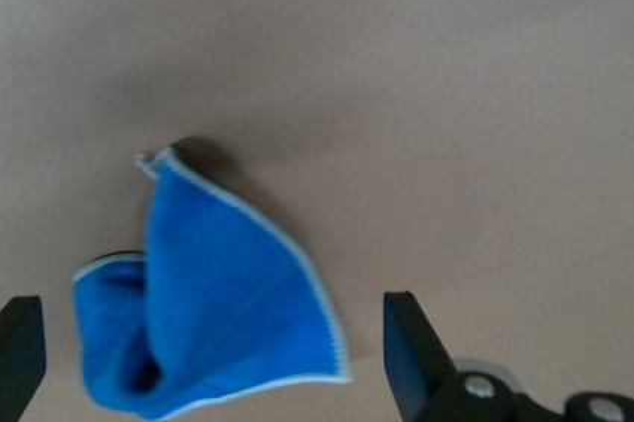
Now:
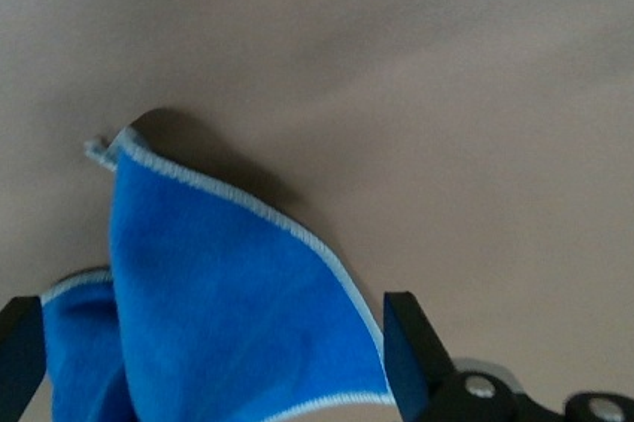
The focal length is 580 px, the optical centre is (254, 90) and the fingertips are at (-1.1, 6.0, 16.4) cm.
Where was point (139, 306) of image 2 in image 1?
[164, 274]
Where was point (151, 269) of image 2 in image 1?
[175, 249]
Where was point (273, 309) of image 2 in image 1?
[260, 292]
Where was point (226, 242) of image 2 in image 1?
[231, 237]
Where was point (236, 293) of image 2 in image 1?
[234, 273]
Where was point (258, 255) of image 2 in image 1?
[253, 250]
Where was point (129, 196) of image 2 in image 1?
[165, 196]
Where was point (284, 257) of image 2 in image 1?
[271, 254]
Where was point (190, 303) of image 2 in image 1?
[201, 277]
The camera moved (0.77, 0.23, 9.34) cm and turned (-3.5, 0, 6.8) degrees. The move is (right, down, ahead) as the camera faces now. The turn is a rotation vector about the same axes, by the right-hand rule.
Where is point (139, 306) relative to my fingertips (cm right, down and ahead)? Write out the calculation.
Same point in image 1: (164, 274)
Lens distortion: small
With the camera's turn undone = (164, 274) rotated by (3.5, 0, -6.8) degrees = (186, 245)
Parallax in y = 245 − 306 = -61 px
Pixels from centre = 245 − 90 = 155 px
Depth = (focal length × move down − pixels from centre × move ahead) ÷ parallax = (580 × 0.23 − 155 × 9.34) ÷ (-61) = (133.4 − 1447.7) ÷ (-61) = -1314.3 ÷ (-61) = 21.5 cm
Right of the camera = (x − centre x) × depth ÷ focal length = (139 − 254) × 21.5 ÷ 580 = -4.3 cm
Down from the camera = (y − centre y) × depth ÷ focal length = (306 − 90) × 21.5 ÷ 580 = 8.0 cm
Offset = (right, down, depth) − fingertips = (-4.3, 8.0, 21.5) − (-1.1, 6.0, 16.4) = (-3.2, 2.0, 5.1) cm
Between the fingers? no
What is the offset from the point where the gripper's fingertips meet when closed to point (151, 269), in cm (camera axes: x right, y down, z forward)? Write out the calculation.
Same point in image 1: (175, 249)
Lens distortion: small
With the camera's turn undone = (175, 249) rotated by (3.5, 0, -6.8) degrees = (193, 220)
Parallax in y = 220 − 269 = -49 px
Pixels from centre = 220 − 90 = 130 px
Depth = (focal length × move down − pixels from centre × move ahead) ÷ parallax = (580 × 0.23 − 130 × 9.34) ÷ (-49) = (133.4 − 1214.2) ÷ (-49) = -1080.8 ÷ (-49) = 22.1 cm
Right of the camera = (x − centre x) × depth ÷ focal length = (151 − 254) × 22.1 ÷ 580 = -3.9 cm
Down from the camera = (y − centre y) × depth ÷ focal length = (269 − 90) × 22.1 ÷ 580 = 6.8 cm
Offset = (right, down, depth) − fingertips = (-3.9, 6.8, 22.1) − (-1.1, 6.0, 16.4) = (-2.8, 0.8, 5.7) cm
Between the fingers? no
